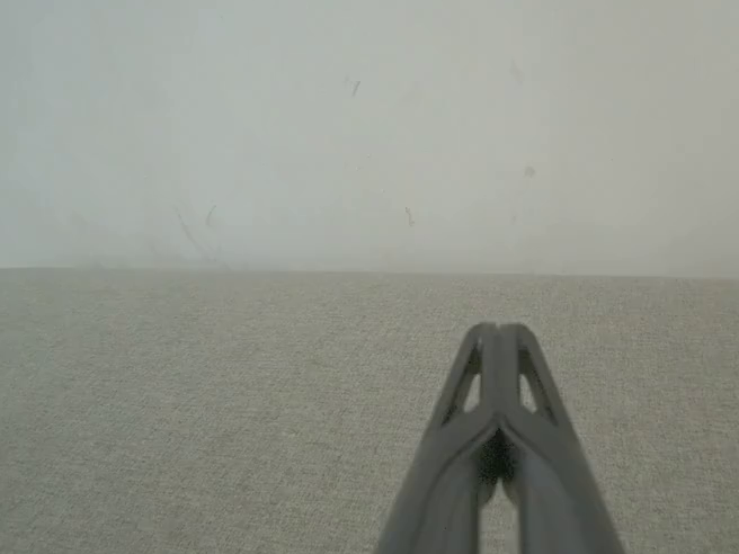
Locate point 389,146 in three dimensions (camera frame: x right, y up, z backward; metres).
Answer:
(0.018, 0.124, -0.537)

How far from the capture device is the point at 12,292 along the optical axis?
54.7 centimetres

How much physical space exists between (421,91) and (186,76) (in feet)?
0.761

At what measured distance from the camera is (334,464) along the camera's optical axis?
0.891 feet

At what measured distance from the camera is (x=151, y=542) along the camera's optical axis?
25.8 cm

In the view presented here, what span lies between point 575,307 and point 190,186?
45.2 centimetres

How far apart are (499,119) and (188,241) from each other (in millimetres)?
393

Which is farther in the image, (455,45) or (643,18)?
(455,45)

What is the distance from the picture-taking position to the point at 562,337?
32.8 cm

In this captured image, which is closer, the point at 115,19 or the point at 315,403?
the point at 315,403

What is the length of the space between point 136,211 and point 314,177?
233mm

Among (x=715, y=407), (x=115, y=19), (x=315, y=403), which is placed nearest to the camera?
(x=715, y=407)

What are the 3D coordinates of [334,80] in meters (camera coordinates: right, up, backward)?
(-0.031, 0.178, -0.521)

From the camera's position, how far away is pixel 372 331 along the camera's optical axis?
37.3 centimetres

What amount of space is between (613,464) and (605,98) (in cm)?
32.3

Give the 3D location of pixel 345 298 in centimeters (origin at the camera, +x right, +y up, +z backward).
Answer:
(-1.7, -1.6, -42.6)

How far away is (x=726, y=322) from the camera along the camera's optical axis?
31.2 centimetres

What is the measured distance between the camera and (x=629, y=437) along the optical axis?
0.803ft

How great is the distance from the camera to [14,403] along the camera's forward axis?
37.0 cm

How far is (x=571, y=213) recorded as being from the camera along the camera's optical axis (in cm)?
50.2

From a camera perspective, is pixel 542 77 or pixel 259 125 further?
pixel 259 125

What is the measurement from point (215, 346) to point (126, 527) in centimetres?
13.8

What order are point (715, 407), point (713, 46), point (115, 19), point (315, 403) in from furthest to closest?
point (115, 19) → point (713, 46) → point (315, 403) → point (715, 407)
